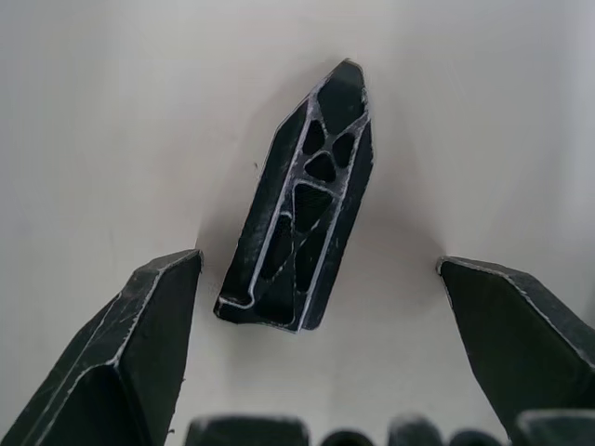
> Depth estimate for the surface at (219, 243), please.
About 4 in.
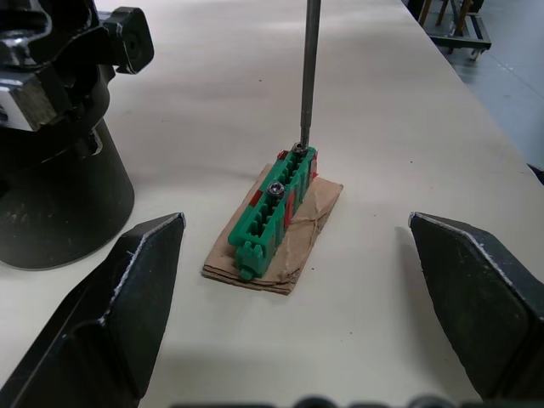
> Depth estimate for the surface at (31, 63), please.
About 2 in.
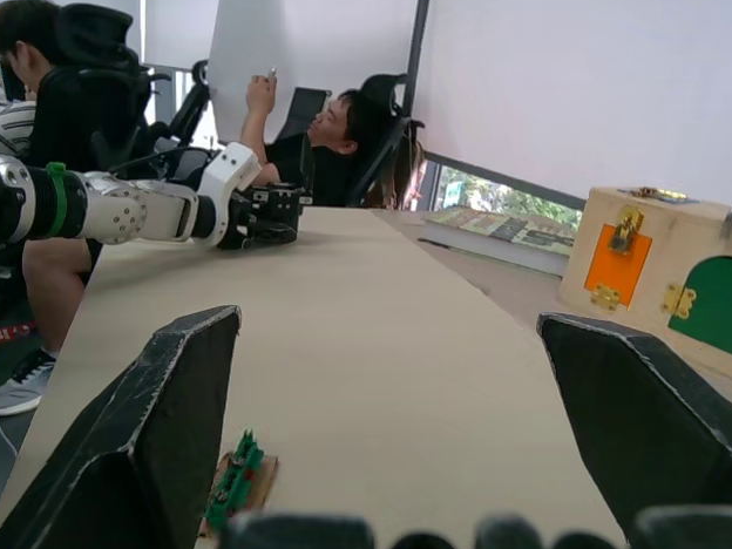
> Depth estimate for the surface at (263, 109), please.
About 54 in.
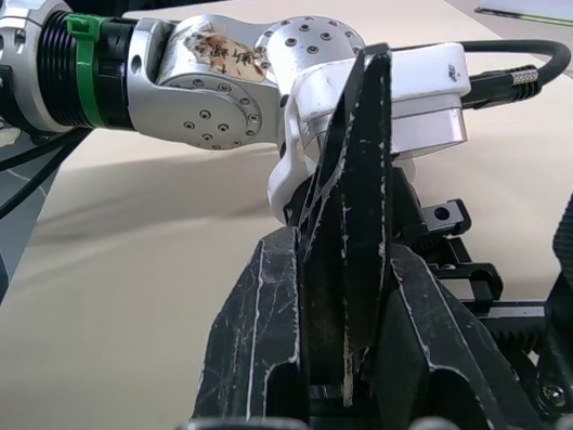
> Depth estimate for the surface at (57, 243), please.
About 10 in.
